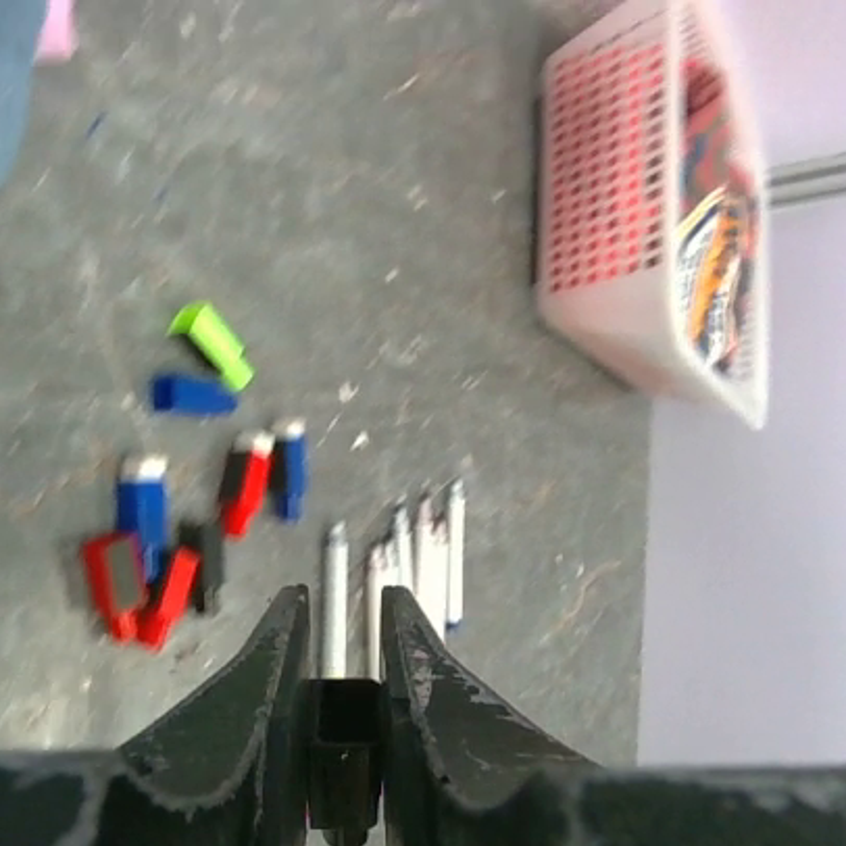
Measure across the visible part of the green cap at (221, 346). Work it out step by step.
Actual size ≈ 3.7 cm
Opposite edges: (180, 310), (253, 375)
Size in the image = √((253 - 180)² + (375 - 310)²) = 98 px
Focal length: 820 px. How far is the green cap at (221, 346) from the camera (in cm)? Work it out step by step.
Depth = focal length · actual size / size in the image = 820 · 3.7 / 98 = 31.0 cm
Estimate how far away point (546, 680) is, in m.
0.579
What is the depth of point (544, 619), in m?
0.576
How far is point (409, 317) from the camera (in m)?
0.426
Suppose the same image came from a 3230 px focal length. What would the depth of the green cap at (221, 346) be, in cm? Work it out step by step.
Depth = focal length · actual size / size in the image = 3230 · 3.7 / 98 = 121.9 cm
